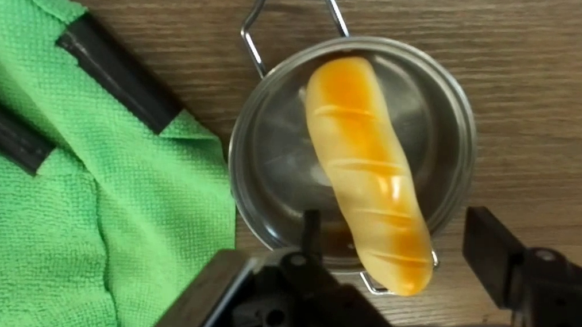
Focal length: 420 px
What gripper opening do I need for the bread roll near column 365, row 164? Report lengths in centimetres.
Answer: about 3.2 centimetres
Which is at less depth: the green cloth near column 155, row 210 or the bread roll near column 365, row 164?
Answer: the bread roll
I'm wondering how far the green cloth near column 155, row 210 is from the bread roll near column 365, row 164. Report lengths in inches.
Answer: about 3.9 inches
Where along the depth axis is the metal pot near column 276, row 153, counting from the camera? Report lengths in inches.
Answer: about 7.5 inches
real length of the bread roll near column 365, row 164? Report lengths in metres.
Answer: about 0.097 metres
